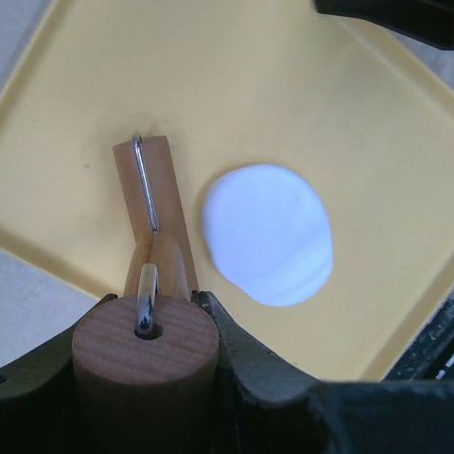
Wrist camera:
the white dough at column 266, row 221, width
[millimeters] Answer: Roughly 76 mm.
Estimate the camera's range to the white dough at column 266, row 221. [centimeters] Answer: Roughly 25.0 cm.
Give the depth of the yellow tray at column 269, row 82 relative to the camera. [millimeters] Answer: Roughly 237 mm.
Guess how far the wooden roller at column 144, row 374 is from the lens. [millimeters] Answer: Roughly 78 mm.
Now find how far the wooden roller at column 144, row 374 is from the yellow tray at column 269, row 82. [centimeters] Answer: Roughly 20.4 cm.
